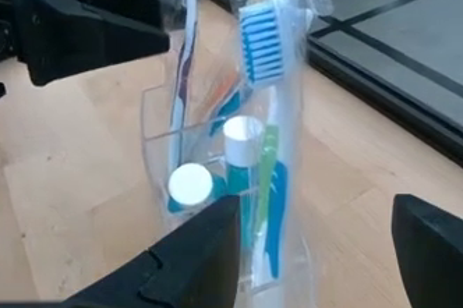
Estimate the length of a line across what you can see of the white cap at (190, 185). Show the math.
Actual size: about 2.3 cm
Edge pixels: (175, 200), (207, 169)
Size in the image = sqrt((207 - 175)^2 + (200 - 169)^2) = 45 px
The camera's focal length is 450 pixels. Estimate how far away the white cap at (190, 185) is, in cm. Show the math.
Depth = focal length * actual size / size in the image = 450 * 2.3 / 45 = 23.0 cm
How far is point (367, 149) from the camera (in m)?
0.370
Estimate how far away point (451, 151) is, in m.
0.346
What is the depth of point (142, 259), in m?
0.071
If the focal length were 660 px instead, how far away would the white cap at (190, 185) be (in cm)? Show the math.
Depth = focal length * actual size / size in the image = 660 * 2.3 / 45 = 33.7 cm
